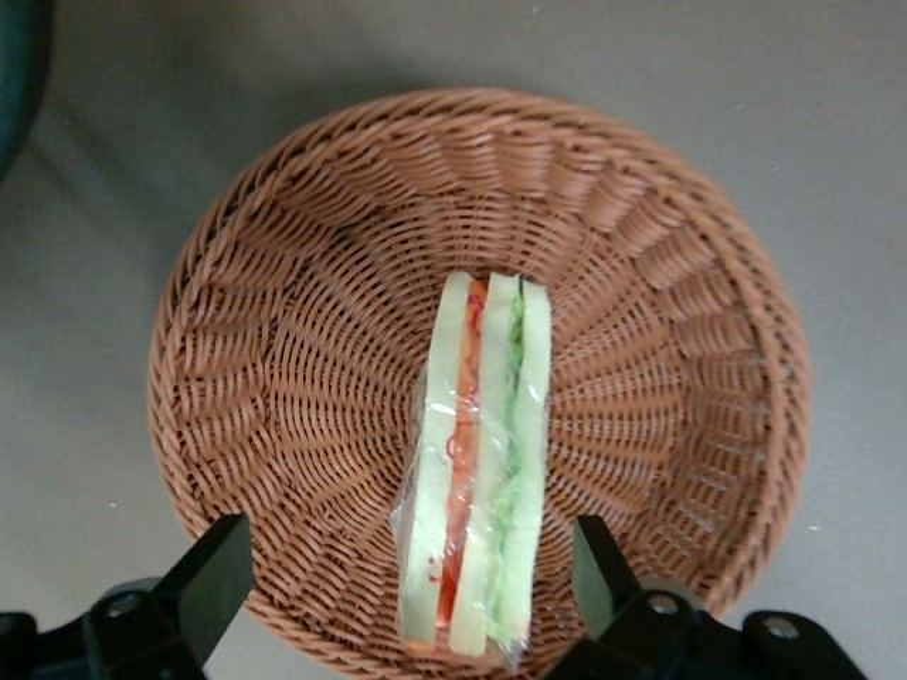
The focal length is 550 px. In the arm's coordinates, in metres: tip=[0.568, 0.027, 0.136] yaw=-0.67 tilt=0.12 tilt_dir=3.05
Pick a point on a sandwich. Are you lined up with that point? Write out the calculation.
Sandwich: at (475, 475)
Spot straight below the gripper: (435, 463)
Offset right in the picture ≈ 0.015 m
Offset up in the picture ≈ -0.005 m
Picture right, in the arm's axes = (cos(yaw), sin(yaw)) = (cos(-0.67), sin(-0.67)) = (0.784, -0.621)
Picture up, in the arm's axes = (-sin(yaw), cos(yaw)) = (0.621, 0.784)
Move = offset right · picture right + offset up · picture up = 0.015 · (0.784, -0.621) + (-0.005) · (0.621, 0.784) = (0.009, -0.013) m
Target = tip + move = (0.568, 0.027) + (0.009, -0.013) = (0.577, 0.014) m
Distance to move = √(0.009² + (-0.013)²) = 0.016 m
Lined up (within 0.02 m)? 0.016 < 0.02, so yes
